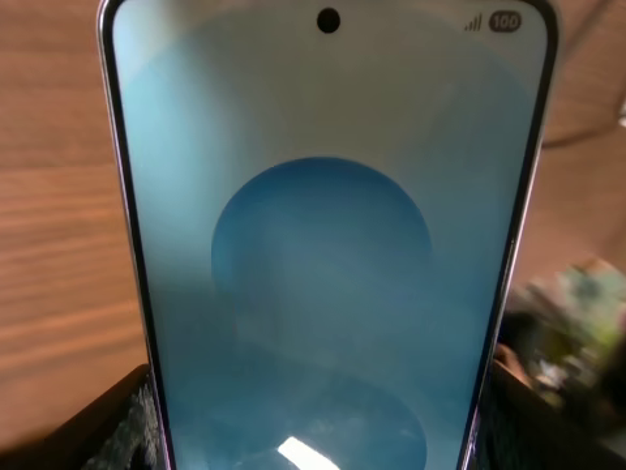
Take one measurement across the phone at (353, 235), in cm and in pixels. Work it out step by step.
Actual size: about 7.1 cm
Opposite edges: (131, 235), (518, 235)
Size in pixels = 518 - 131 = 387 px
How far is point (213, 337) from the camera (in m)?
0.08
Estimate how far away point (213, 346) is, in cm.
8.5
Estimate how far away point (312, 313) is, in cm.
8.2
